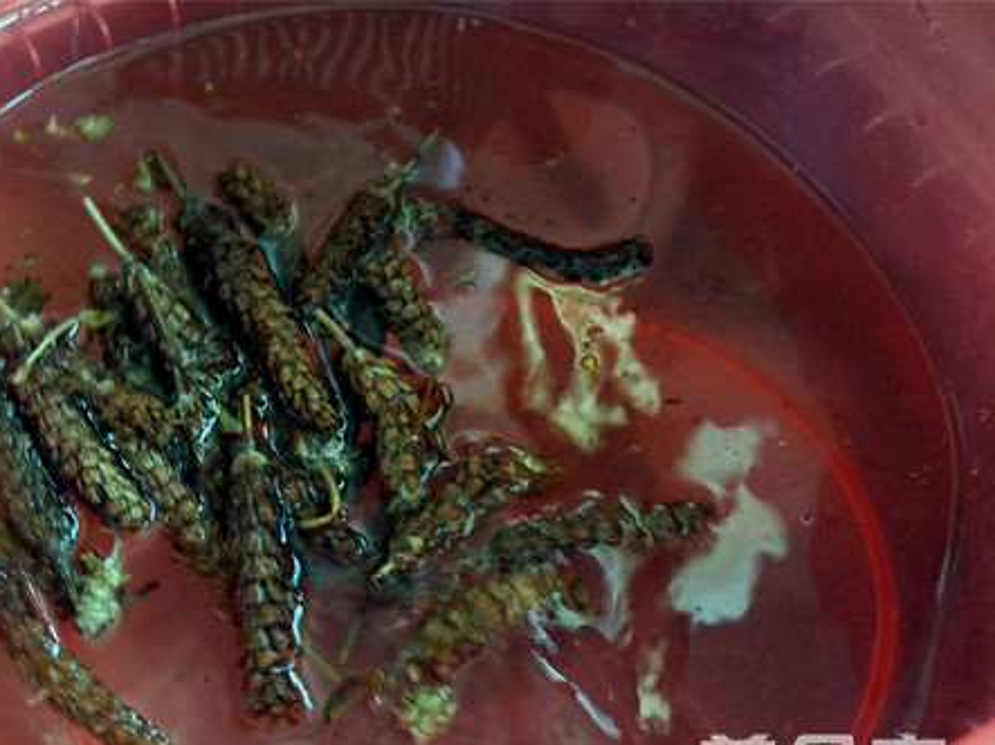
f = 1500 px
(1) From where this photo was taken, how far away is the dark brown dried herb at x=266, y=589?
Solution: That's 31cm.
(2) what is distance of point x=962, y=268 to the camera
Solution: Estimated at 35cm.
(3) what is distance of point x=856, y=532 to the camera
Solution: 35cm from the camera.
